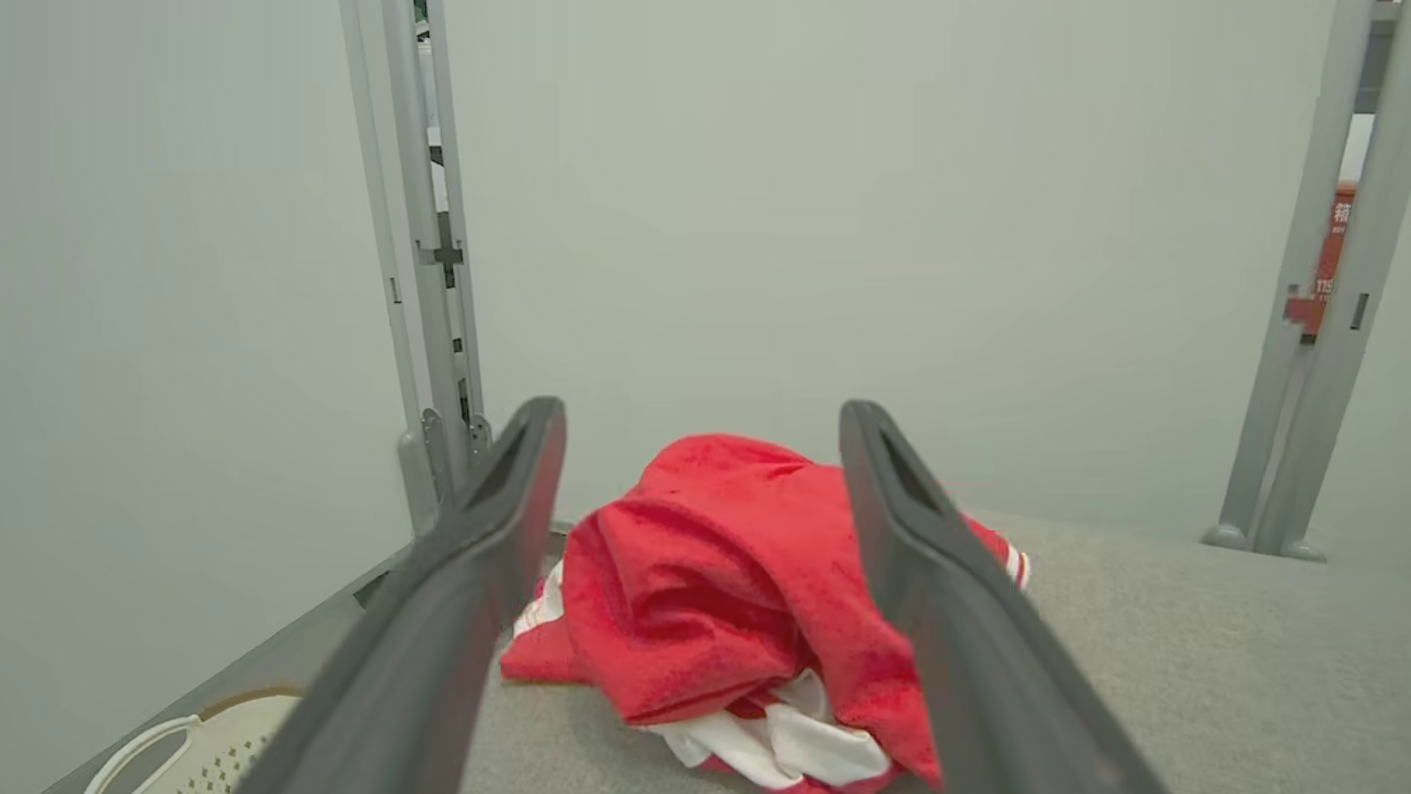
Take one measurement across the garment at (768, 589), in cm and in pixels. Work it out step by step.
True span ≈ 14.5 cm
Edges: (705, 765), (815, 463)
Span in pixels = √((815 - 705)² + (765 - 463)²) = 321 px
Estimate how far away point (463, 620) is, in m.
0.072
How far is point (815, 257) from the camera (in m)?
0.807
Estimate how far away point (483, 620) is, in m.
0.076
